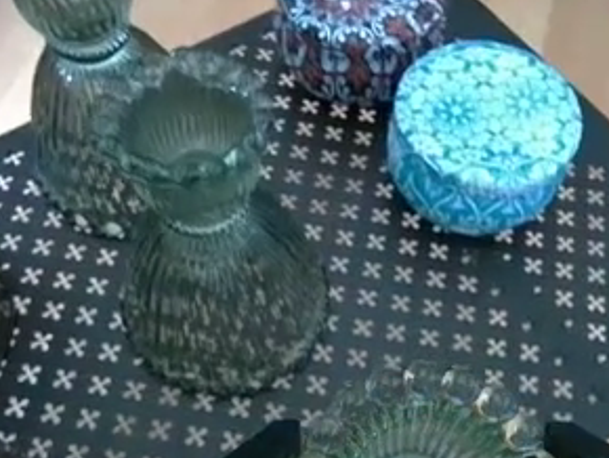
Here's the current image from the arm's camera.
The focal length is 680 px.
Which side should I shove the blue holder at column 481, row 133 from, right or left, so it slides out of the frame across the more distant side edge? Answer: right
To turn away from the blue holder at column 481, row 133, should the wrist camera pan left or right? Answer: left
